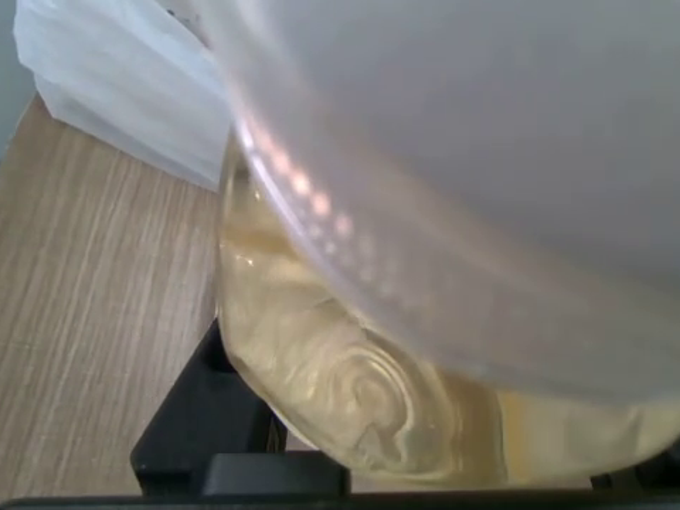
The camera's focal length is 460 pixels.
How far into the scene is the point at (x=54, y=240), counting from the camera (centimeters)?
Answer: 24.9 centimeters.
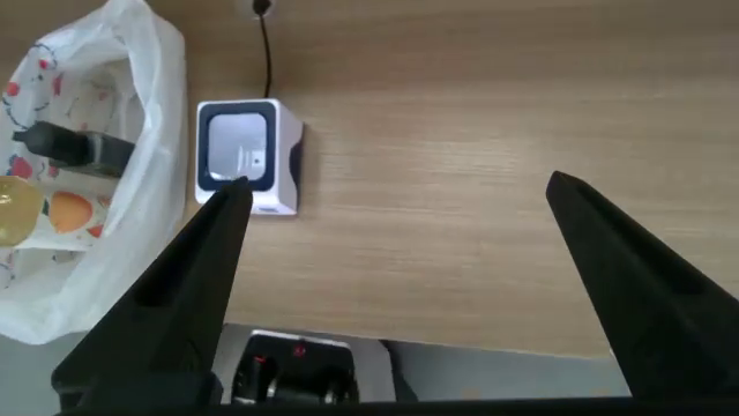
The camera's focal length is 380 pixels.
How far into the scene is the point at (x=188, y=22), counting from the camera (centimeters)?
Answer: 49.8 centimeters.
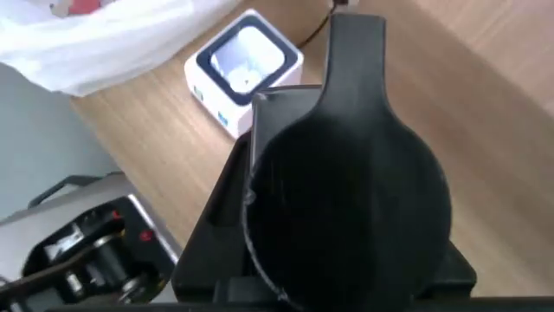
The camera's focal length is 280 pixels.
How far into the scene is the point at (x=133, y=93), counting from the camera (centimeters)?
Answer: 36.0 centimeters.
